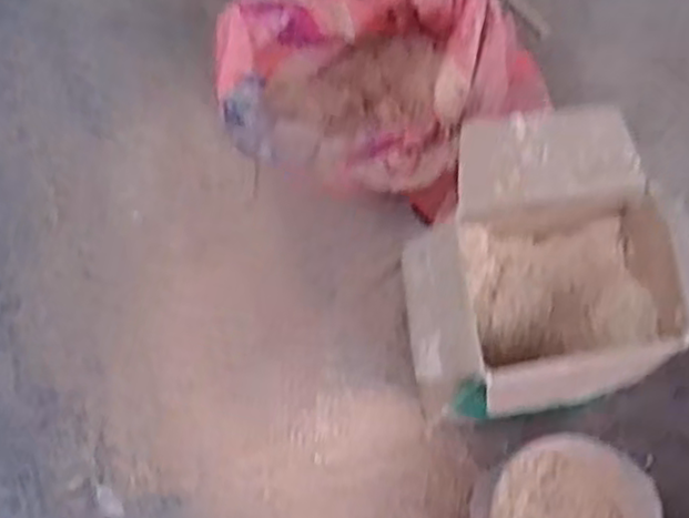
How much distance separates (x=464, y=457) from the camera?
1083mm

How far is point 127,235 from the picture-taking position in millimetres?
1205

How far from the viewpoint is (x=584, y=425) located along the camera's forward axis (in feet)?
3.853

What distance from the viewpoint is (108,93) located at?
4.256 ft

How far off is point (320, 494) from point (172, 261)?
16.43 inches

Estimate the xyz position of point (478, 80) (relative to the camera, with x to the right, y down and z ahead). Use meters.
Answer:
(0.175, -0.233, 1.063)

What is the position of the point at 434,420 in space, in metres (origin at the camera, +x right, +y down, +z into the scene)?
(0.126, 0.229, 1.094)

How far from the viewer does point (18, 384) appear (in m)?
1.074

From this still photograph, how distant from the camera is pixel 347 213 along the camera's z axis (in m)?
1.211

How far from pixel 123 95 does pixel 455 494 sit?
32.44 inches

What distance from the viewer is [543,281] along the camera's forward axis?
0.995m

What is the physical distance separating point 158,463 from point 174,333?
0.621 ft

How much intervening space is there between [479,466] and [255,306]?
39.0 cm

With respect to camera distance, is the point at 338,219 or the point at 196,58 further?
the point at 196,58

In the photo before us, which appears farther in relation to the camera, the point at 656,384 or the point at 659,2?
the point at 659,2

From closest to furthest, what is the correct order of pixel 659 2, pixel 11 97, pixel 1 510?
pixel 1 510 → pixel 11 97 → pixel 659 2

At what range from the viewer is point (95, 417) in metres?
1.056

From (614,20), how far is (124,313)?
1045 millimetres

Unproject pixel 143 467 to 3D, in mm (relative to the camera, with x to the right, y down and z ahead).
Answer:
(-275, 285, 1031)

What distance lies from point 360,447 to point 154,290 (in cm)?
38.6

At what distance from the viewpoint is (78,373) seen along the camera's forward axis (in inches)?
42.91

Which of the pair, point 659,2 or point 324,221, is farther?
point 659,2

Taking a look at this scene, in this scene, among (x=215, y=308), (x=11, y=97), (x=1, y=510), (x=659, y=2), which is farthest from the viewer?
(x=659, y=2)
